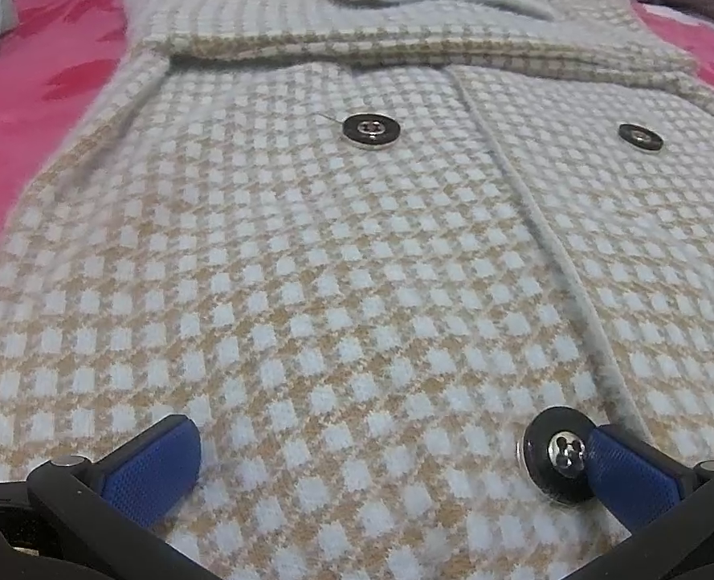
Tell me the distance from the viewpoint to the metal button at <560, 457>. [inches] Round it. about 6 in
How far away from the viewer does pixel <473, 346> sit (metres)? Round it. about 0.17 m
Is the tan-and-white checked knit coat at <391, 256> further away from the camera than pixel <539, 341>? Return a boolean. true
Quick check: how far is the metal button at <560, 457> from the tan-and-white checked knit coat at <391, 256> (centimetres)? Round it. about 9 cm
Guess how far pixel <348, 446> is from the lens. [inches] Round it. about 6 in
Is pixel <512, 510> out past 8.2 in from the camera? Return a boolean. false
